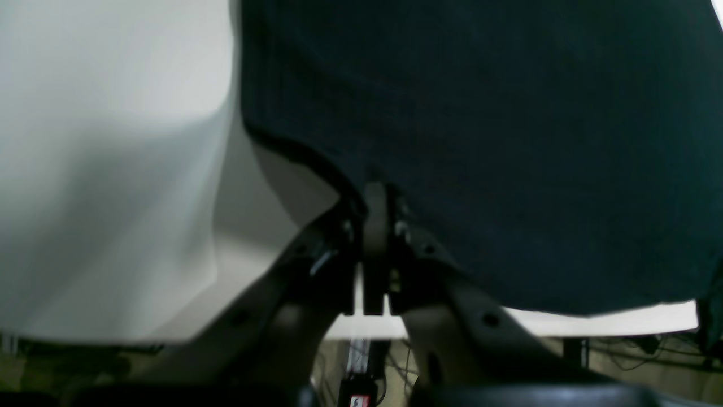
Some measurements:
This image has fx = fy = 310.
<question>Estimate depth: the spot at pixel (344,59). [centimetres] Tell me briefly.</question>
<answer>16.8 cm from the camera.</answer>
<question>Is the spot at pixel (623,130) less than 50 cm away from where the picture was taken?</question>
<answer>yes</answer>
<question>Give me the range from the camera to the spot at pixel (581,124). [centimetres] Answer in a sentence.</question>
<answer>The spot at pixel (581,124) sits about 22.1 cm away.</answer>
<question>Which is nearer to the camera, would you say: the spot at pixel (16,331) or the spot at pixel (541,90)? Answer in a sentence.</question>
<answer>The spot at pixel (16,331) is closest.</answer>
